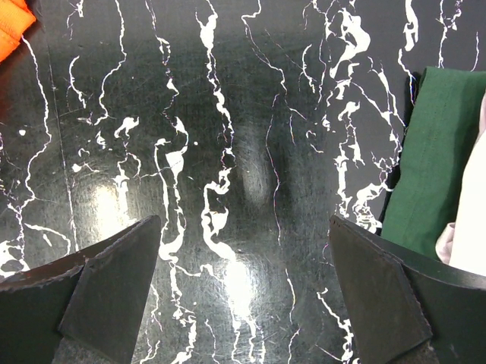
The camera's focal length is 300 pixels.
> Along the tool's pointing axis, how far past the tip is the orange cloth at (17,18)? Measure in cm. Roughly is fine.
16 cm from the fingertips.
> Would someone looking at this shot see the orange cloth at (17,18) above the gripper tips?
Yes.
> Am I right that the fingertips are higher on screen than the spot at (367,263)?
Yes.
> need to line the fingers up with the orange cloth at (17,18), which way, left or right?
For the orange cloth at (17,18), it's left.
